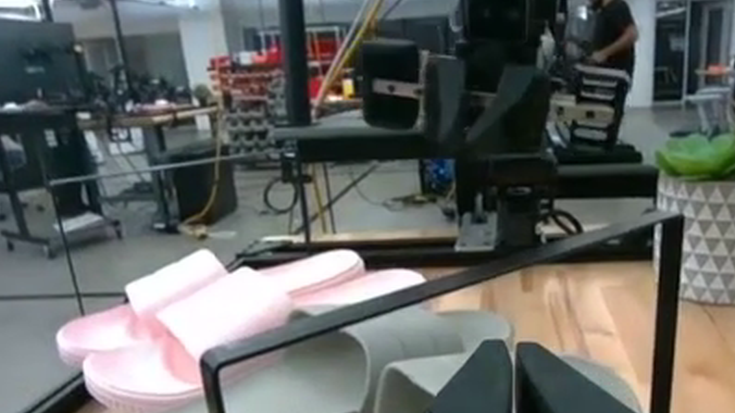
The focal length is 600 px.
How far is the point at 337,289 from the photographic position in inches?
23.97

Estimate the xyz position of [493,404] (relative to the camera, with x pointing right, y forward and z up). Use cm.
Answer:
(1.6, 7.5, -2.6)

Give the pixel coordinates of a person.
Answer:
(611, 15)

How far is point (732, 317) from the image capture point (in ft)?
2.147

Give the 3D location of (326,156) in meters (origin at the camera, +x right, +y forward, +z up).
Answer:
(-0.034, 0.560, 0.044)

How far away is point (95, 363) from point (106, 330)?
9.2cm

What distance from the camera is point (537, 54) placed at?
1.243 feet

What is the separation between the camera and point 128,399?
43.1cm

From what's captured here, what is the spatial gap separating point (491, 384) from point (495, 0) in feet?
1.091

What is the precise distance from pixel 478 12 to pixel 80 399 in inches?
20.08

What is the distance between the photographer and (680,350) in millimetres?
601

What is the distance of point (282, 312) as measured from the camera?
18.68 inches

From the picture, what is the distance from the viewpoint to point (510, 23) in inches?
14.74

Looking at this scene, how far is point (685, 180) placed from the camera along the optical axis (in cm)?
74.8

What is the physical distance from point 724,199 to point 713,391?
0.292 m
